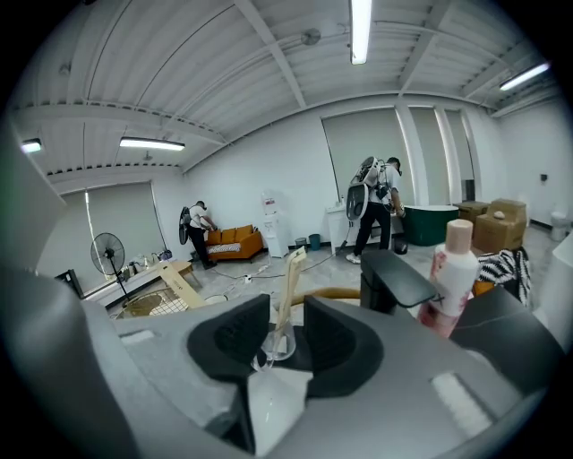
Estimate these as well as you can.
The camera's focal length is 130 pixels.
* **nearer the camera, pixel 340,151 or pixel 241,147:** Pixel 340,151
* **Euclidean pixel 265,192–pixel 193,282:** 7.3 ft
* **pixel 295,121 to pixel 340,151 straight line:** 3.6 ft
* **pixel 193,282 camera range:** 7.0 ft
* **pixel 265,192 range from camera:** 8.3 ft
* **pixel 295,121 depth (from camera):** 7.5 ft
* **pixel 408,199 range from camera:** 6.9 ft
